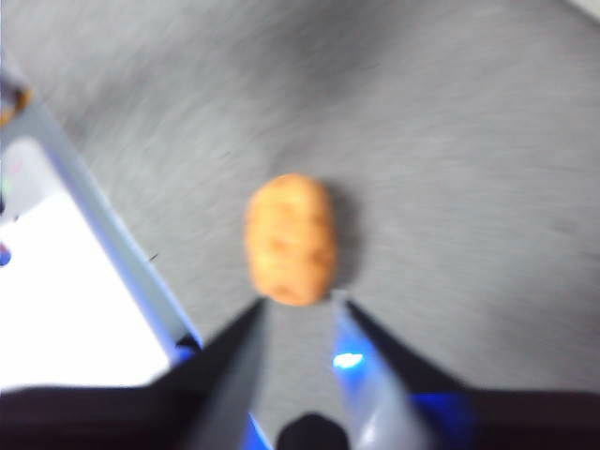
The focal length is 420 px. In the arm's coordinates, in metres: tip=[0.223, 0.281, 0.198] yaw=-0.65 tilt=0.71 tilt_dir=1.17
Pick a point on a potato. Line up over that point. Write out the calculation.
Potato: pixel (291, 233)
Where the gripper would land: (357, 336)
Error right in the picture ≈ -0.038 m
Error up in the picture ≈ 0.064 m
Picture right, in the arm's axes = (cos(yaw), sin(yaw)) = (cos(-0.65), sin(-0.65)) = (0.796, -0.605)
Picture up, in the arm's axes = (-sin(yaw), cos(yaw)) = (0.605, 0.796)
Move = error right · picture right + error up · picture up = -0.038 · (0.796, -0.605) + 0.064 · (0.605, 0.796) = (0.008, 0.074) m
New position = tip + move = (0.223, 0.281) + (0.008, 0.074) = (0.231, 0.355) m
Distance to move = √(0.008² + 0.074²) = 0.074 m
Lined up to begin with (within 0.02 m)? 0.074 ≥ 0.02, so no
